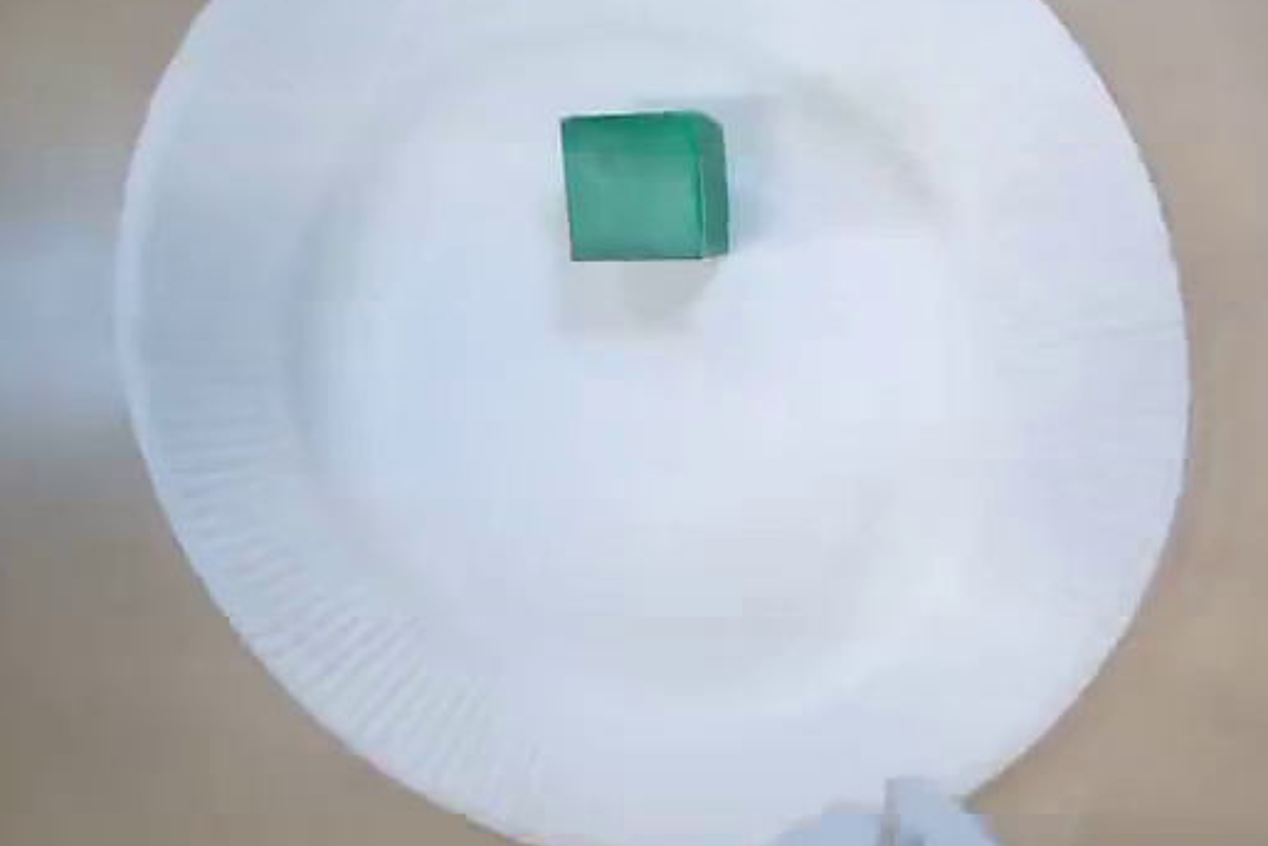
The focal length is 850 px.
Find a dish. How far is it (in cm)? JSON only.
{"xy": [696, 531], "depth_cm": 17.1}
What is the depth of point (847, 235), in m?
0.152
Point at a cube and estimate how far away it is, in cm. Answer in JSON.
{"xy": [647, 186], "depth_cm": 13.5}
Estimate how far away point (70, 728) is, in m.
0.200
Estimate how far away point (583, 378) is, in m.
0.165
